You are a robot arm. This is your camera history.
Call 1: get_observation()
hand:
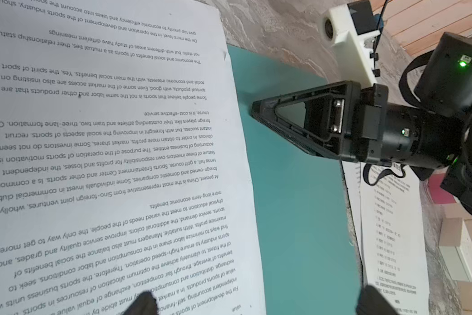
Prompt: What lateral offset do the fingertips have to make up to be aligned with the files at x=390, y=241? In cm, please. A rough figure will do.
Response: 21 to the right

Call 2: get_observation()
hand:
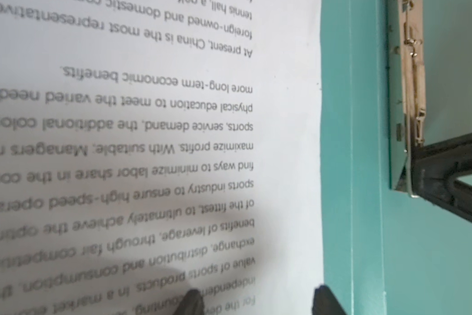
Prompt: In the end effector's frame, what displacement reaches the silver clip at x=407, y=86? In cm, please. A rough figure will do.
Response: 8 to the right / 4 up / 8 forward

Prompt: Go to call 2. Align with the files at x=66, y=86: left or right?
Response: left

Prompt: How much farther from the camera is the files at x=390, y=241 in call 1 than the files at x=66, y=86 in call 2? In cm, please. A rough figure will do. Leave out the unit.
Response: 39

